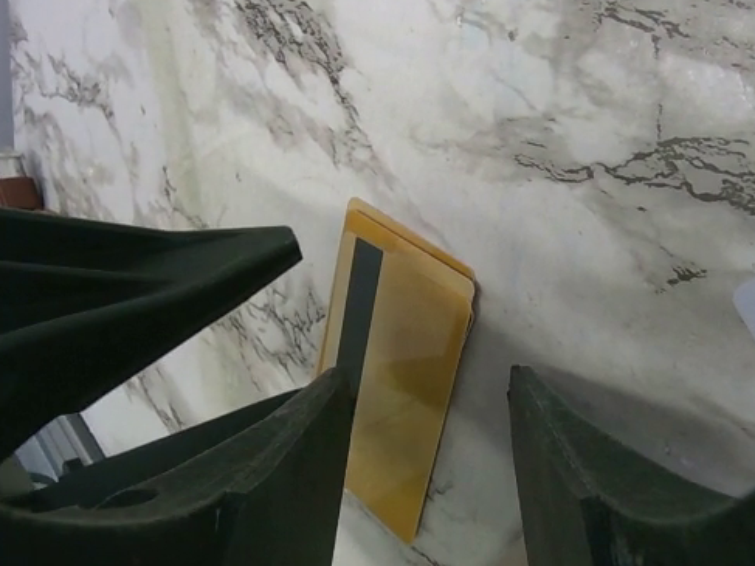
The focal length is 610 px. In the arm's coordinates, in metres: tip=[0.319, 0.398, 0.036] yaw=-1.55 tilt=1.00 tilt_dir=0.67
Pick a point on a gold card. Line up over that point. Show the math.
Gold card: at (399, 318)
Spot straight below the gripper: (478, 366)
Gap right in the picture ≈ -0.029 m
Gap up in the picture ≈ 0.010 m
Picture right, in the arm's axes = (cos(yaw), sin(yaw)) = (cos(-1.55), sin(-1.55)) = (0.021, -1.000)
Picture up, in the arm's axes = (-sin(yaw), cos(yaw)) = (1.000, 0.021)
Move = gap right × picture right + gap up × picture up = -0.029 × (0.021, -1.000) + 0.010 × (1.000, 0.021) = (0.009, 0.029) m
New position = tip + move = (0.319, 0.398) + (0.009, 0.029) = (0.328, 0.427) m
Length of the move = √(0.009² + 0.029²) = 0.030 m
Lined up already (within 0.02 m)? 0.030 ≥ 0.02, so no
